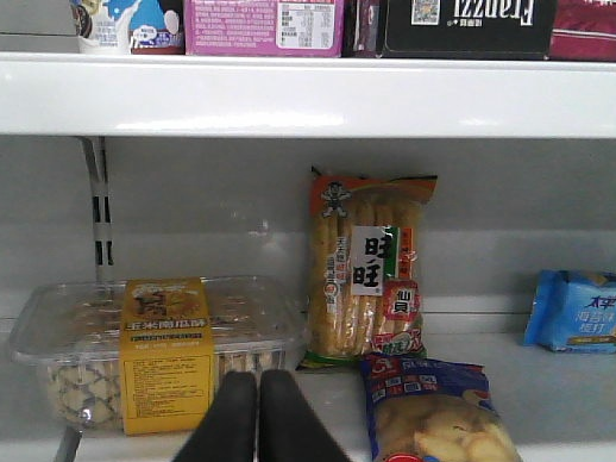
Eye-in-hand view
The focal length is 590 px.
Q: Please say if the blue snack bag seen at (447, 434) is on the left or right of the tool.
[1] left [2] right
A: 2
Q: Measure how far the blue snack bag seen at (447, 434) sits above or below the gripper's centerline in the wrist view.
[1] up by 21 cm [2] down by 21 cm
A: 2
Q: What depth does the camera see the blue snack bag seen at (447, 434) at?
[1] 8 cm [2] 45 cm [3] 14 cm [4] 25 cm
A: 2
